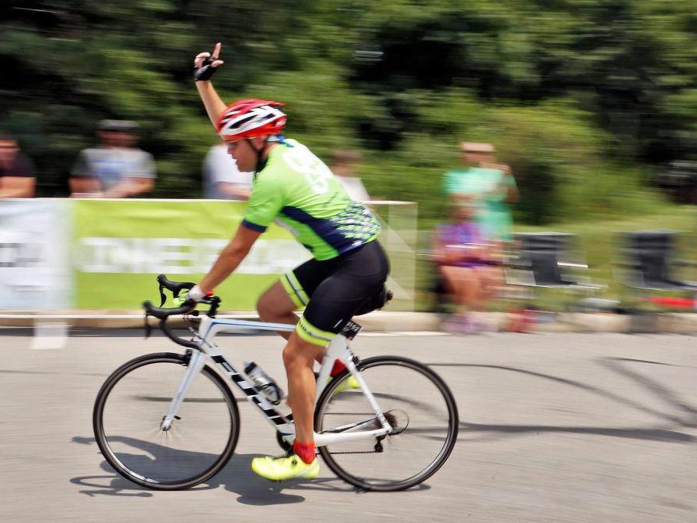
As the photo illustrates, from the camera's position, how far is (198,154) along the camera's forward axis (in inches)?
450

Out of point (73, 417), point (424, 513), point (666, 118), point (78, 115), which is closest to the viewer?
point (424, 513)

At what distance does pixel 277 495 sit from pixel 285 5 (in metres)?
8.69

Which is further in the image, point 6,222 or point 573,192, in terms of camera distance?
point 573,192

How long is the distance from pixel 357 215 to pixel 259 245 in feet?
11.4

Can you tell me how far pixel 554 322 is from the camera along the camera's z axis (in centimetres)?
863

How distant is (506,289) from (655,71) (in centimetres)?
708

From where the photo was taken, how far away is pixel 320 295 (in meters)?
4.65

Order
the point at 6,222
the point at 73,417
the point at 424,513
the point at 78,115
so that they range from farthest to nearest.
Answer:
the point at 78,115
the point at 6,222
the point at 73,417
the point at 424,513

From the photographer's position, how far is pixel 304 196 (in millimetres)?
4565

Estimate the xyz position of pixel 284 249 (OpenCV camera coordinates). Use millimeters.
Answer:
(-557, -103, 8114)

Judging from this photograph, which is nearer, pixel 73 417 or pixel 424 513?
pixel 424 513

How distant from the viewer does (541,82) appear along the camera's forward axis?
1401 cm

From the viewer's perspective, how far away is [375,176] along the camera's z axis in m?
11.9

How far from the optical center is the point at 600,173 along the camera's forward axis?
1275 cm

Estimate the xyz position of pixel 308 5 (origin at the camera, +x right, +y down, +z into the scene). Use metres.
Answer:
(-0.55, -3.51, 12.71)

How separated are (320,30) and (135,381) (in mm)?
9076

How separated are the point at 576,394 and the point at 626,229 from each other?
10.2 feet

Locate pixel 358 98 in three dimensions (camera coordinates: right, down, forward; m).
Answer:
(0.14, -2.25, 12.77)

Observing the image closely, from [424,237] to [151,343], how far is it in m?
2.63

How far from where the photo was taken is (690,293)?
8870 millimetres

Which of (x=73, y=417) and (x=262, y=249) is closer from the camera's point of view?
(x=73, y=417)

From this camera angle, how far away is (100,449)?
4.88 metres
